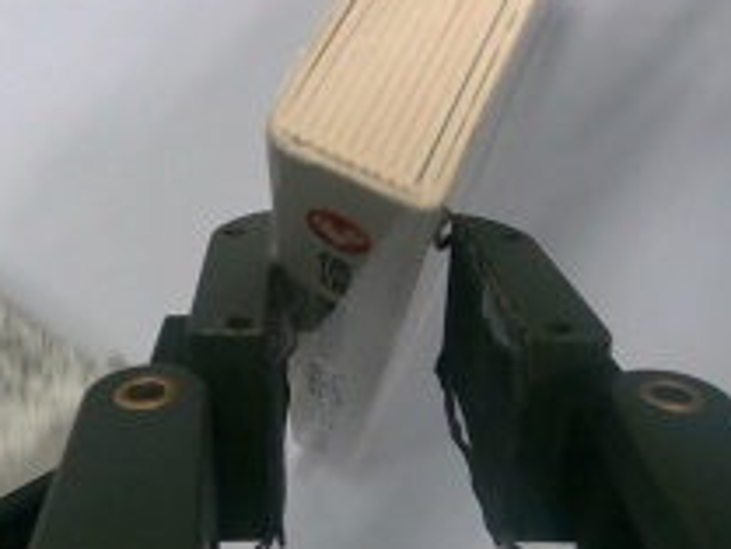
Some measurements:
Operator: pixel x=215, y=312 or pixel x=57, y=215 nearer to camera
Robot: pixel x=215, y=312
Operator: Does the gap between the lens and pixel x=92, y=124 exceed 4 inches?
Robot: yes
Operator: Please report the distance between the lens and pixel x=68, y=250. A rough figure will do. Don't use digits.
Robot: eight inches
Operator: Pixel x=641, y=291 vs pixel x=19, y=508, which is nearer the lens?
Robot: pixel x=19, y=508
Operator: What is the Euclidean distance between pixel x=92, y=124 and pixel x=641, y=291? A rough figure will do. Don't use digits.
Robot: seven inches
